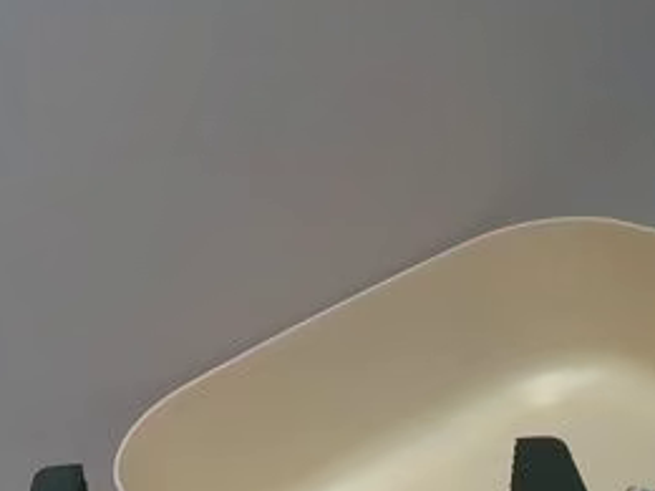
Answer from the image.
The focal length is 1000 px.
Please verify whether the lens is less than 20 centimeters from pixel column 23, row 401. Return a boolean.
False
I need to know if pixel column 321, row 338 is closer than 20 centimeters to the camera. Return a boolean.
False
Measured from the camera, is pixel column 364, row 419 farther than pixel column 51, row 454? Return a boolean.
True
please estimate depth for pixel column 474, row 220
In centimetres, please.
46.2 centimeters
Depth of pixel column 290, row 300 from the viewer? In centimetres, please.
42.1 centimeters
